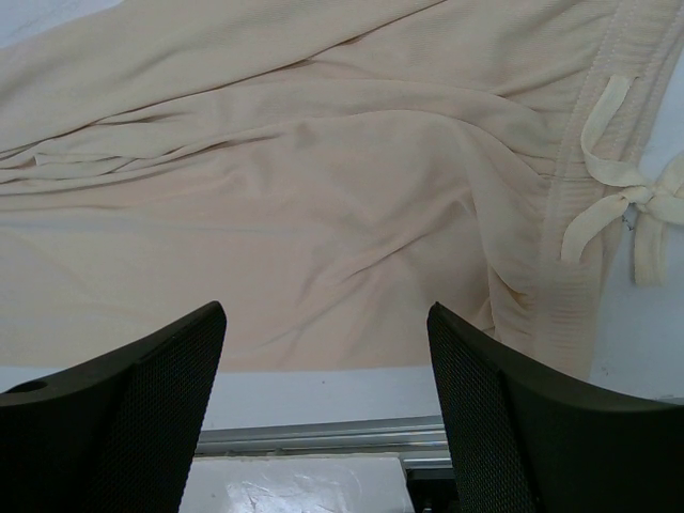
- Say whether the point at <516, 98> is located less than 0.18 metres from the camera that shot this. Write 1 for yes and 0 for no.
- 0
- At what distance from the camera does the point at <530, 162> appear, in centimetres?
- 25.2 centimetres
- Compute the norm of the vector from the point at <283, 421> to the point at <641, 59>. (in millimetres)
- 368 millimetres
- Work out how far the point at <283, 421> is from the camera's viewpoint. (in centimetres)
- 38.1 centimetres
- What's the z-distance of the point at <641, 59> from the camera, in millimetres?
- 220 millimetres
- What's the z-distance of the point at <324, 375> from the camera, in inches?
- 13.8 inches
